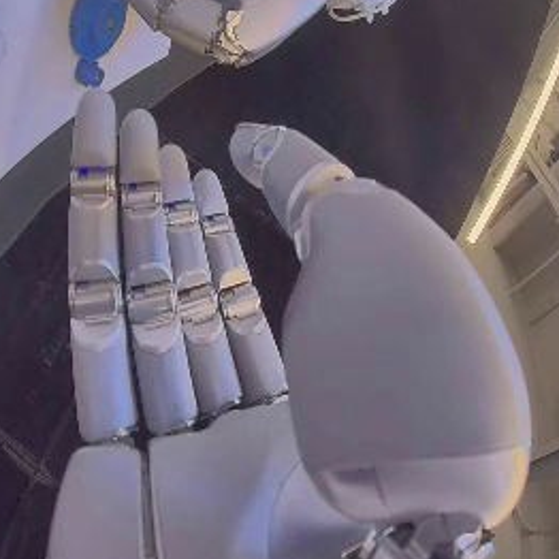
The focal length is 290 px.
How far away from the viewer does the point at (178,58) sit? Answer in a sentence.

The distance between the lens and the point at (178,58) is 38 cm.

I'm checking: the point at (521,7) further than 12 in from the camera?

yep

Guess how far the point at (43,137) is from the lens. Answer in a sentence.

The estimated depth of the point at (43,137) from the camera is 20 cm.

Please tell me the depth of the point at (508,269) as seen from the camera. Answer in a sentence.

From the lens, the point at (508,269) is about 231 cm away.

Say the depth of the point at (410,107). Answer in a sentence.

The point at (410,107) lies at roughly 82 cm from the camera.

